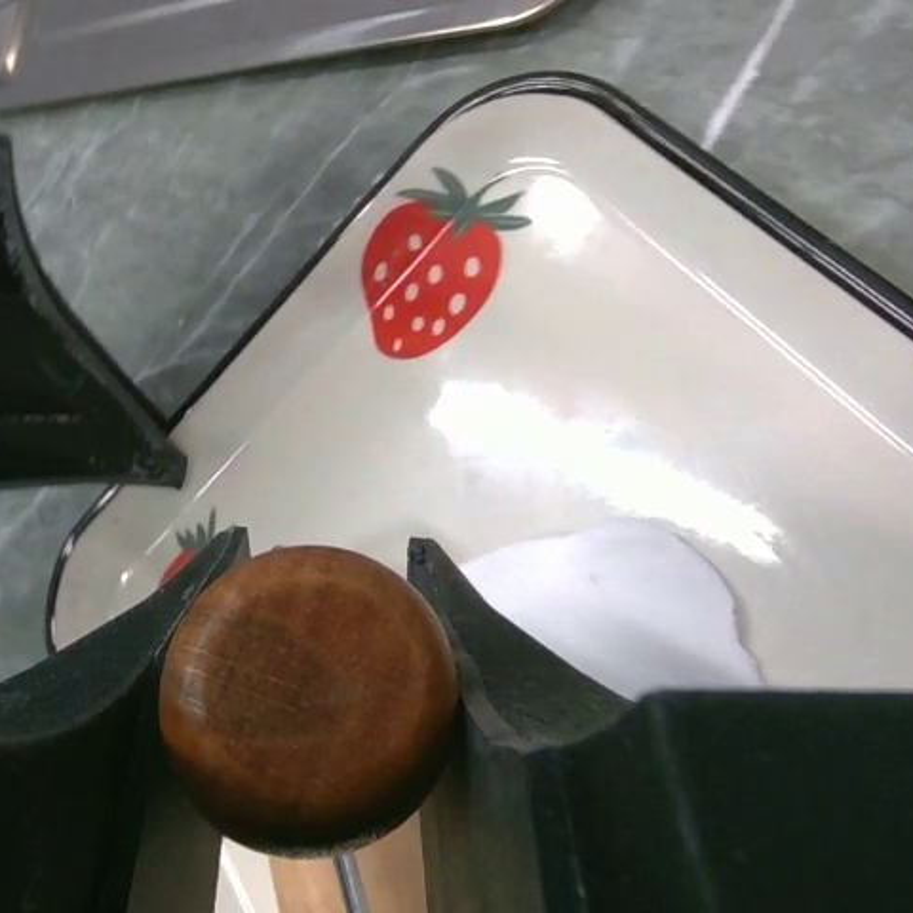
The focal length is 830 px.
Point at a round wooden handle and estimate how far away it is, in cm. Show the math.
Location: (309, 676)
Opposite edges: (309, 546), (309, 854)
Size in the image = 854 - 546 = 308 px
Actual size ~ 3.0 cm
Depth = focal length * actual size / size in the image = 830 * 3.0 / 308 = 8.1 cm
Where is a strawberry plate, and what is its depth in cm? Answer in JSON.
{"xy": [573, 347], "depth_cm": 23.5}
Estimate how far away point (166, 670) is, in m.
0.09
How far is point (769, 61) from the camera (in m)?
0.23
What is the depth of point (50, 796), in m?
0.06
